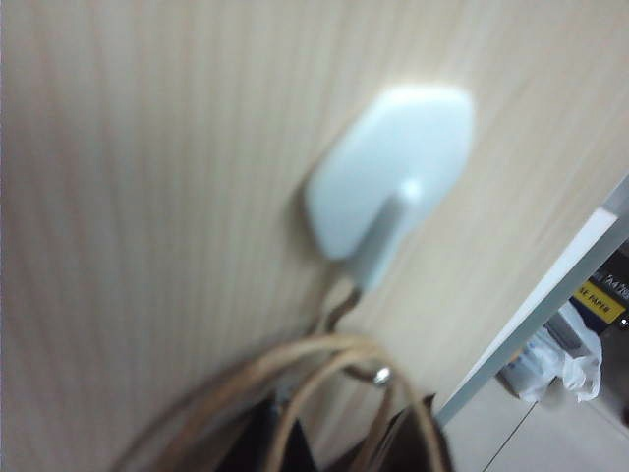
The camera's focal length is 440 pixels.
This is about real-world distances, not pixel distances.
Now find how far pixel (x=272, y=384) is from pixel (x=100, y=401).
I'd say 3.4 cm.

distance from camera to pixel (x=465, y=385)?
I'd estimate 94.1 cm.

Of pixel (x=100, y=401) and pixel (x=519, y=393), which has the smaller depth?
Going with pixel (x=100, y=401).

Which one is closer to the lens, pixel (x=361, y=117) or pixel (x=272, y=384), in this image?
Pixel (x=361, y=117), I think.

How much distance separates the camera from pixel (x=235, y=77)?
Estimated at 4.3 cm.

